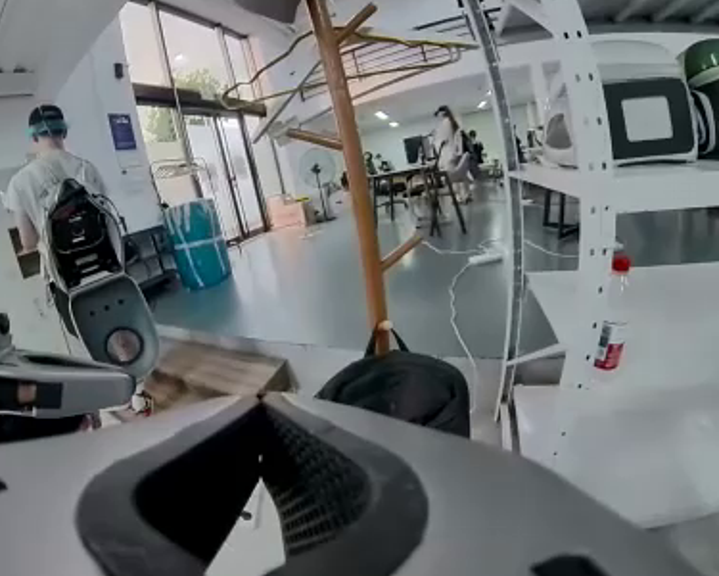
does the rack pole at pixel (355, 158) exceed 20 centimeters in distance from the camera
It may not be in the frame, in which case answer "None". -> Yes.
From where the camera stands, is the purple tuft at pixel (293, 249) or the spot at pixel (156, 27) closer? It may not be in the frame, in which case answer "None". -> None
